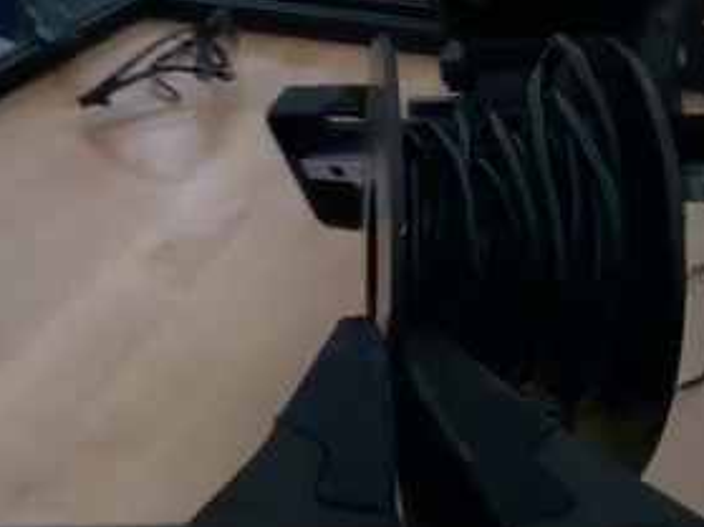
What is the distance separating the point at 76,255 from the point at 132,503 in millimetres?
150

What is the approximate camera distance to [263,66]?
0.57 meters

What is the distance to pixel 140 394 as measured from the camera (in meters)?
0.30

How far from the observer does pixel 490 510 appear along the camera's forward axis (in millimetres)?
66

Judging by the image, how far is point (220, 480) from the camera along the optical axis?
10.61 inches

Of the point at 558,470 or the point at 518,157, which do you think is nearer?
the point at 558,470

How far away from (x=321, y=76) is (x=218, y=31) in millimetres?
78

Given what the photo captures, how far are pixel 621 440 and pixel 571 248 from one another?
1.26 inches

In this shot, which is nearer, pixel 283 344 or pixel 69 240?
pixel 283 344

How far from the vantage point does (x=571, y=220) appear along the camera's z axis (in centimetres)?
13.4

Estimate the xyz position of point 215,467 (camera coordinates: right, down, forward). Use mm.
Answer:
(-45, 67, 273)

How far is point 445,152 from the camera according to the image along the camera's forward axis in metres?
0.14

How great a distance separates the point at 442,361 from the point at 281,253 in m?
0.29

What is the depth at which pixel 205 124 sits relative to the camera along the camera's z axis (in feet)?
1.63

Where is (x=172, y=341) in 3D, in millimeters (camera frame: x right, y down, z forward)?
(-72, 31, 326)

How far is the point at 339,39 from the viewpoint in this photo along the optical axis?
621mm

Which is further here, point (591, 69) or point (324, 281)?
point (324, 281)

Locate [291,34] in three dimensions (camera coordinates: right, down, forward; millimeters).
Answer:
(-48, -180, 629)

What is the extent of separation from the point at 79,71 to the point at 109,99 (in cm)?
5.5

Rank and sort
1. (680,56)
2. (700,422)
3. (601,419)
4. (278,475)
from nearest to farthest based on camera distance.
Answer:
(278,475) → (601,419) → (680,56) → (700,422)

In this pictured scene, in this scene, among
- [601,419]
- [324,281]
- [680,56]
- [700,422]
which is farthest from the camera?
[324,281]

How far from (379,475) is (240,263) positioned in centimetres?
31.0

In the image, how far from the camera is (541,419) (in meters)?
0.08
